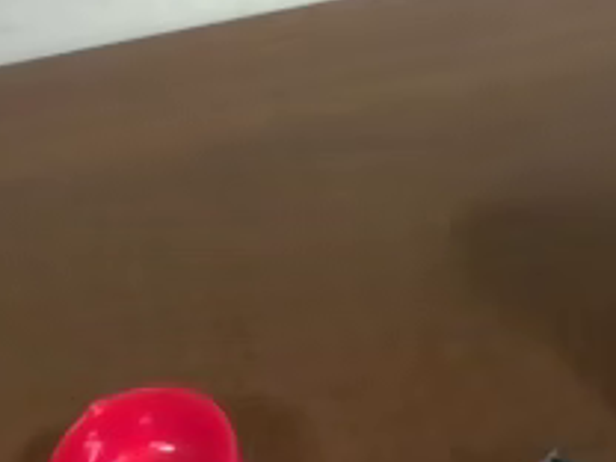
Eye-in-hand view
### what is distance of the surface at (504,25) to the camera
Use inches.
About 23 in.

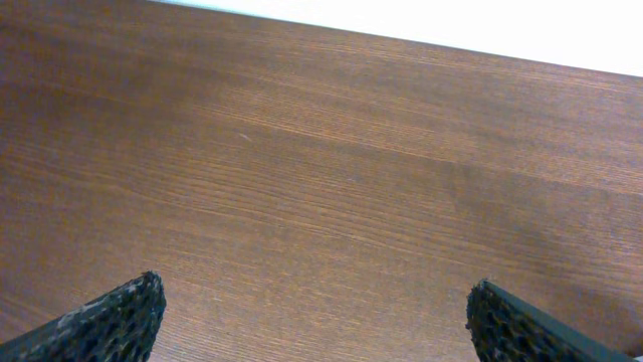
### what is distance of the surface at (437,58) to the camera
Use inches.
About 16 in.

